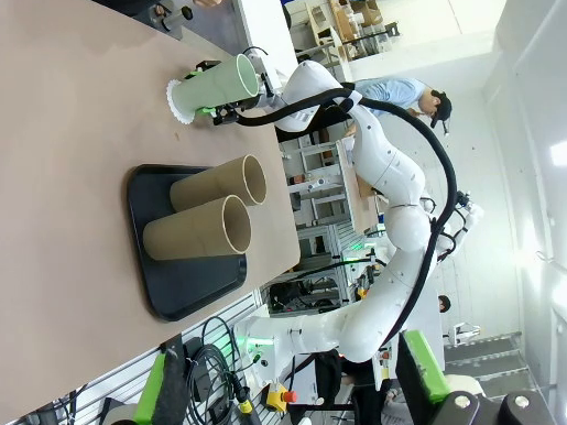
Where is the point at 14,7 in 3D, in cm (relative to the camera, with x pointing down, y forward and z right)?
(-29.4, 40.9, -36.8)

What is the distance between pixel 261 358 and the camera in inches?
43.46

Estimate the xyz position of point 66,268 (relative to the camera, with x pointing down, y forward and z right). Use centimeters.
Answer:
(7.0, 45.4, -27.9)

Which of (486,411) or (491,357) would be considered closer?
(486,411)

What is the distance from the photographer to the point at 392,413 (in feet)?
9.335

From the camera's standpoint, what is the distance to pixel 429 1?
4403 mm

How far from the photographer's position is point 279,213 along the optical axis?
1.179 m

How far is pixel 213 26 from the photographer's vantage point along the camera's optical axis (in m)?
2.916

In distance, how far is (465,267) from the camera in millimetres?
4964

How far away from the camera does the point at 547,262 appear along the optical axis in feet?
11.417

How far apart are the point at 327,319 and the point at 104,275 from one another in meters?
0.705

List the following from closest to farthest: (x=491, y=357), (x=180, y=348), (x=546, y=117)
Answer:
1. (x=180, y=348)
2. (x=546, y=117)
3. (x=491, y=357)

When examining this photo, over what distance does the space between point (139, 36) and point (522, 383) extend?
211.79 inches

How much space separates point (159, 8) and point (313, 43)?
2731 millimetres

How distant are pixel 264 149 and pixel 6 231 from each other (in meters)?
0.855

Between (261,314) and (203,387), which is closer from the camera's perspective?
(203,387)

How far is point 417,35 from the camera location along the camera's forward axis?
14.923 feet

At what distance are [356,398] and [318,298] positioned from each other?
991 mm

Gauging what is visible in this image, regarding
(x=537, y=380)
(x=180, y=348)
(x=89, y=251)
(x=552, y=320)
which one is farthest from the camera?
(x=537, y=380)

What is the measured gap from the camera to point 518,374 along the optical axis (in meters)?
4.243

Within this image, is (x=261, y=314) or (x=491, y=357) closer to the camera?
(x=261, y=314)

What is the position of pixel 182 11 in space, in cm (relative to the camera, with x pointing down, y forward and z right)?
(-91.1, 159.4, -44.4)

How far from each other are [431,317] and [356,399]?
1.070 meters
